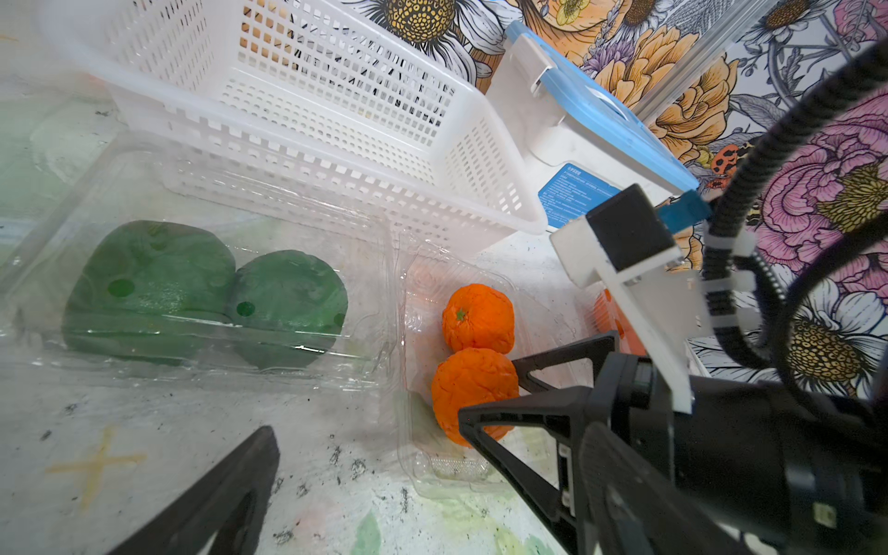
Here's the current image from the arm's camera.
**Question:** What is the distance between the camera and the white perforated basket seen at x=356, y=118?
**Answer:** 40.9 cm.

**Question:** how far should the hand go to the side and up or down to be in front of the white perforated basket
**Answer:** Left 10.2 cm, up 6.8 cm.

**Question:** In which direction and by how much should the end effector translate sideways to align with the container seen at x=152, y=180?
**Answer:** Left 20.8 cm.

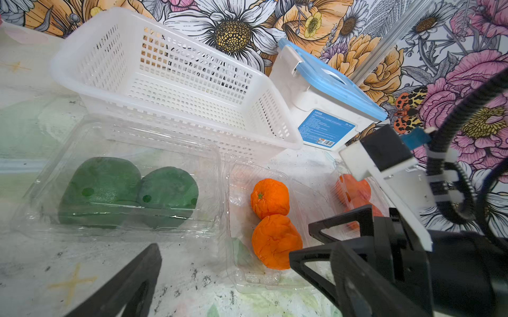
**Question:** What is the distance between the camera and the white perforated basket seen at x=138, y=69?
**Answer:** 38.2 cm.

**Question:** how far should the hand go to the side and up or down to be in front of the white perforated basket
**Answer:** Left 23.5 cm, up 6.5 cm.

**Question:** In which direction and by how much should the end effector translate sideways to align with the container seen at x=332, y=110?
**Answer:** Right 21.6 cm.

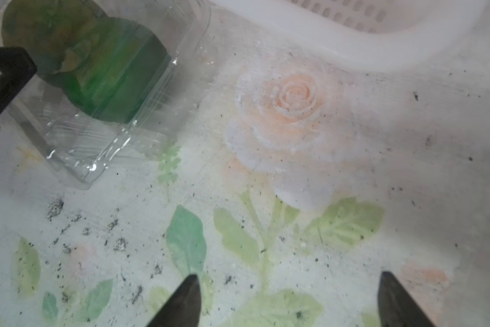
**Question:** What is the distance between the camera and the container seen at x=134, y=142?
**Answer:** 23.6 cm.

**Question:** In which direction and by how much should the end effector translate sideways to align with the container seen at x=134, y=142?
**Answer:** Left 12.8 cm.

